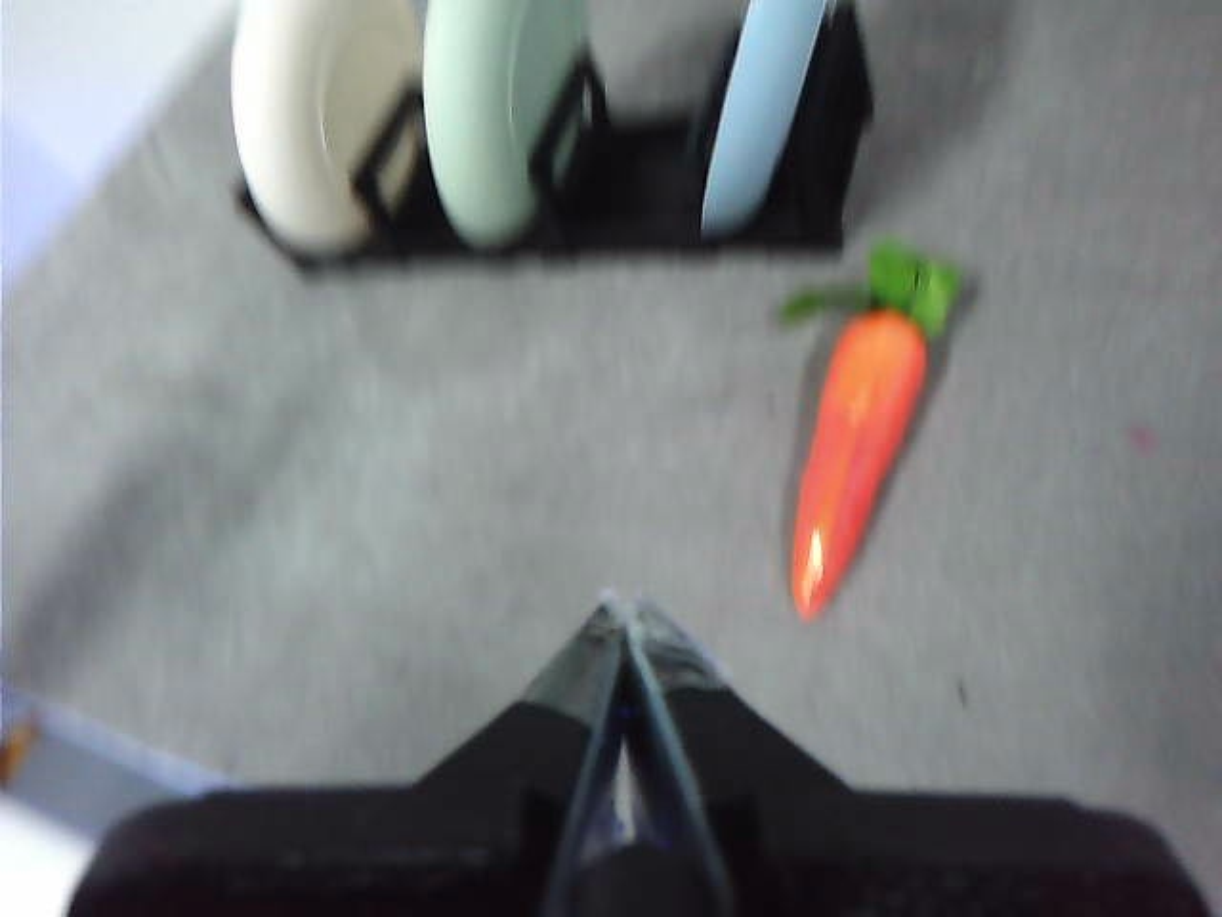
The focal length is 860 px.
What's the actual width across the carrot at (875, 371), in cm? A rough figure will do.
approximately 4 centimeters
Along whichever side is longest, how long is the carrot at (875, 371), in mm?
approximately 169 millimeters
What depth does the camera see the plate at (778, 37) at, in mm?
approximately 349 millimeters
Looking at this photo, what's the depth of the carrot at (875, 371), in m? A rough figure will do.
approximately 0.37 meters
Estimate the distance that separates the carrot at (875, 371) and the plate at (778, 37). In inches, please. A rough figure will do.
approximately 6 inches
